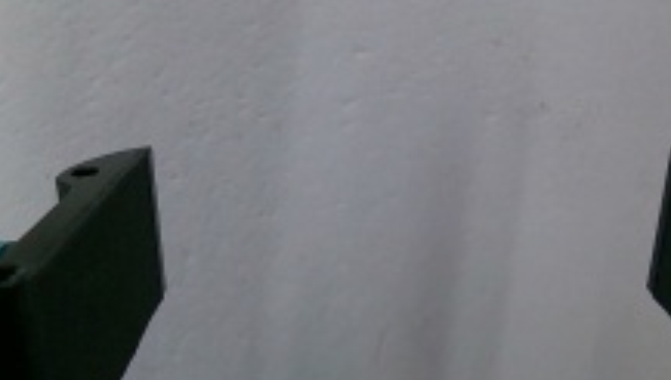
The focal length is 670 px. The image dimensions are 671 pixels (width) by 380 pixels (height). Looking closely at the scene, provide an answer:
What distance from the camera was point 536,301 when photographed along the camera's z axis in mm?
176

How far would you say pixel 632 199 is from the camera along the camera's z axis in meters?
0.17

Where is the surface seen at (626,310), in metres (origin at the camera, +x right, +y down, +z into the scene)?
(0.077, 0.032, 0.175)

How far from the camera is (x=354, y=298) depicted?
0.582ft

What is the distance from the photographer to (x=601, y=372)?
176 mm

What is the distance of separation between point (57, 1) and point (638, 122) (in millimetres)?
156

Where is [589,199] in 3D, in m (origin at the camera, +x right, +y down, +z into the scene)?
(0.067, 0.002, 0.174)

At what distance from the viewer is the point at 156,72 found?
0.18m

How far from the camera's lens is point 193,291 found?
0.18m

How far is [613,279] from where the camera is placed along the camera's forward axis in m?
0.17

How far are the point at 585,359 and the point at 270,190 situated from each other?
0.09m

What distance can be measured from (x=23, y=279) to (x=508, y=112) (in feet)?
0.44

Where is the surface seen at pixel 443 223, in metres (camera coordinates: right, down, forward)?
(0.029, 0.009, 0.176)

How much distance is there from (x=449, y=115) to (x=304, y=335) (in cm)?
6.9

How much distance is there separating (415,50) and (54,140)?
9.8 cm

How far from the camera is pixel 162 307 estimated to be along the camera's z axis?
0.587 feet

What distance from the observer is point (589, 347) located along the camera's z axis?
0.577ft

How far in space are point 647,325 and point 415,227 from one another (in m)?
0.07
